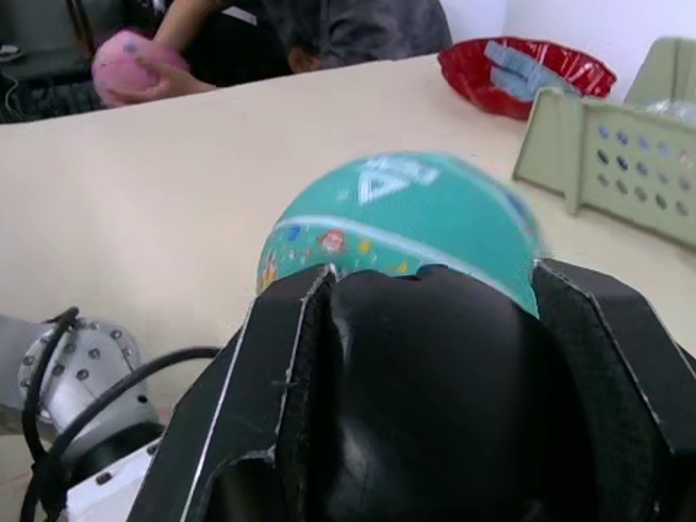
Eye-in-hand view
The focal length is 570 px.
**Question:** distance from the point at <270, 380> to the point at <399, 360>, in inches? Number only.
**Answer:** 0.7

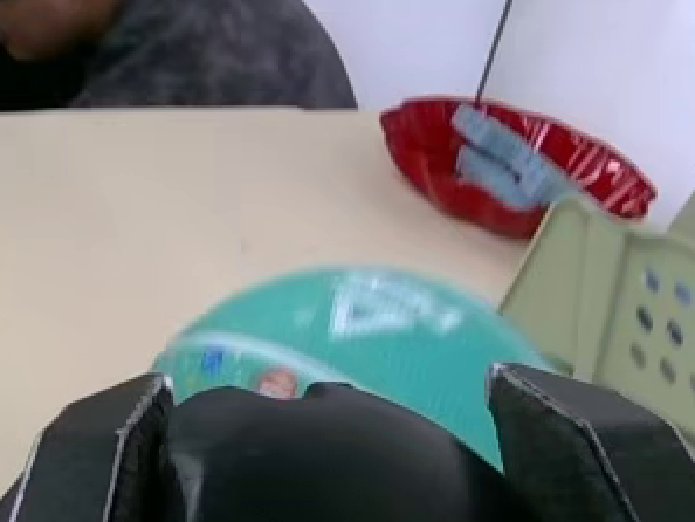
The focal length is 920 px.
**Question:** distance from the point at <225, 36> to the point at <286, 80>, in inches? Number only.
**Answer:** 3.2

